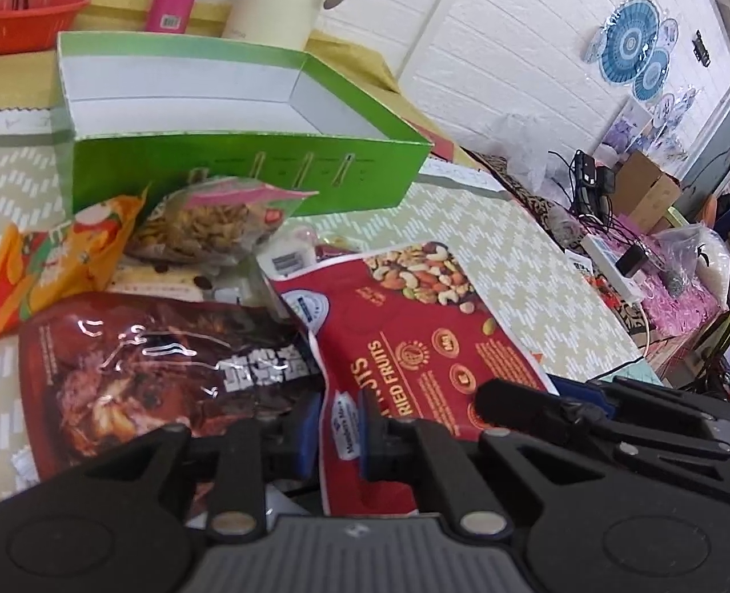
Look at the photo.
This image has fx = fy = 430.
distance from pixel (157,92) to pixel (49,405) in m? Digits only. 0.345
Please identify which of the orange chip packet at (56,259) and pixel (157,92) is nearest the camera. orange chip packet at (56,259)
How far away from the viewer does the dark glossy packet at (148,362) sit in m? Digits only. 0.145
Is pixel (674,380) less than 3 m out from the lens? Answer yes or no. Yes.
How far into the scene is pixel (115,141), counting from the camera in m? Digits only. 0.168
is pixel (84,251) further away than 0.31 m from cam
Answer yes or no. No.
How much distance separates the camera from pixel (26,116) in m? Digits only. 0.251
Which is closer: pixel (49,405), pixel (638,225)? pixel (49,405)
